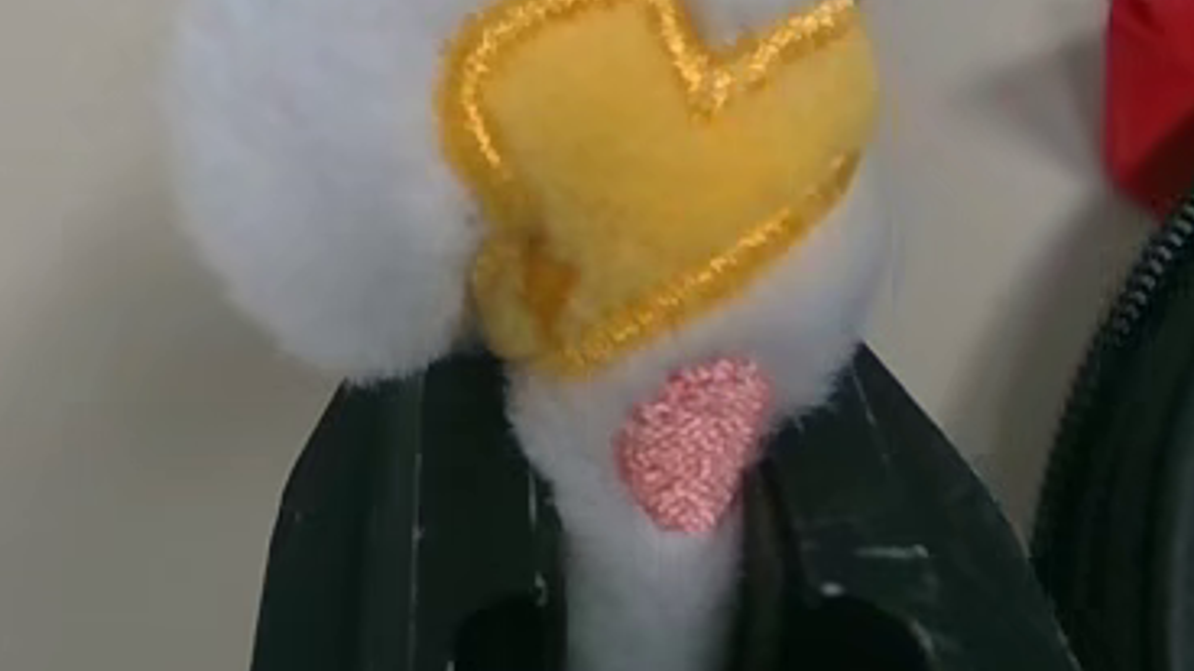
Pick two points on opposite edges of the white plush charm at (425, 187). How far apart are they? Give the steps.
Physical size ≈ 4.0 cm
Opposite edges: (175, 137), (878, 280)
Apparent size = √((878 - 175)² + (280 - 137)²) = 717 px
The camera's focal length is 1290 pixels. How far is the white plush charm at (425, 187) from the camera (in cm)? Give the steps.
Distance from the camera = focal length · physical size / apparent size = 1290 · 4.0 / 717 = 7.2 cm
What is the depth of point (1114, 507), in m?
0.12
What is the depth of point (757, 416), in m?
0.07
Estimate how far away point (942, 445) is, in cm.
7.0
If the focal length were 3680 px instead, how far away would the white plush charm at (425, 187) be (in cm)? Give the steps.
Distance from the camera = focal length · physical size / apparent size = 3680 · 4.0 / 717 = 20.5 cm
